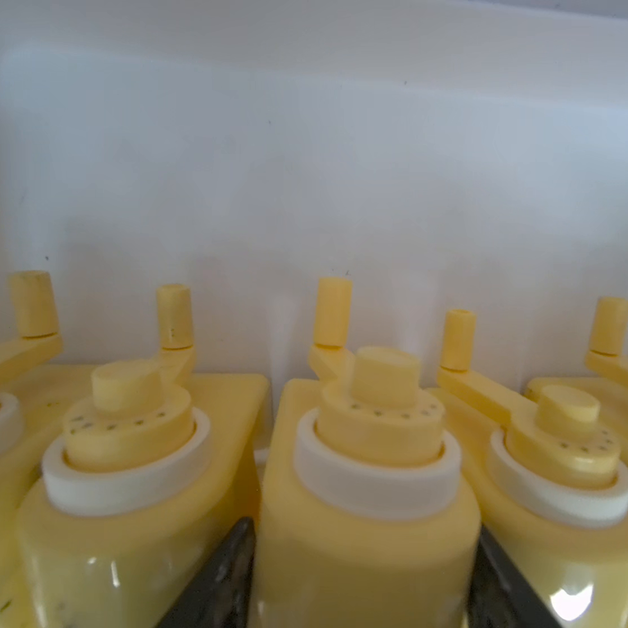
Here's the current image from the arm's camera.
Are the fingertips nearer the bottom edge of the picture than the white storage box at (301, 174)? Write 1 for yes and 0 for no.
1.

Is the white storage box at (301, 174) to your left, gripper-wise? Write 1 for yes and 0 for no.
1

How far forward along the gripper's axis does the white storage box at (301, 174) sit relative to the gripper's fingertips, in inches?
The white storage box at (301, 174): 3.5 in.

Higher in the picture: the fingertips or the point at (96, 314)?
The point at (96, 314) is higher in the picture.

